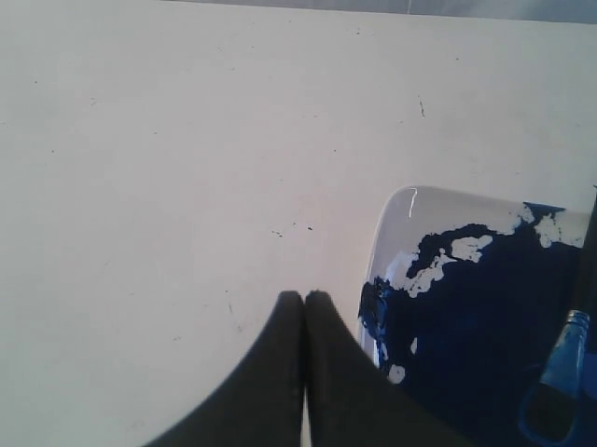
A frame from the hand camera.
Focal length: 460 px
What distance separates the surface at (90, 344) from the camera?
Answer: 26.0 cm
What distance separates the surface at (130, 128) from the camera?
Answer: 42.0 cm
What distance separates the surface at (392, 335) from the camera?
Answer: 26.2 cm
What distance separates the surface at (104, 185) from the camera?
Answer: 35.8 cm
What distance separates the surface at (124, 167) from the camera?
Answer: 37.6 cm
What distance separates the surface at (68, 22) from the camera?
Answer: 59.9 cm
